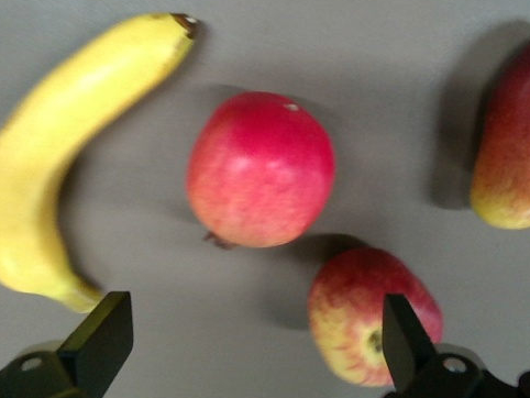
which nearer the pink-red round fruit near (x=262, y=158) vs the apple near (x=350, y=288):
pink-red round fruit
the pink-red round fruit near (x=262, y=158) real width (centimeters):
7.0
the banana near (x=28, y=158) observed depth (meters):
0.213
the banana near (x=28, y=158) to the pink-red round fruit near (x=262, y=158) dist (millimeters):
122
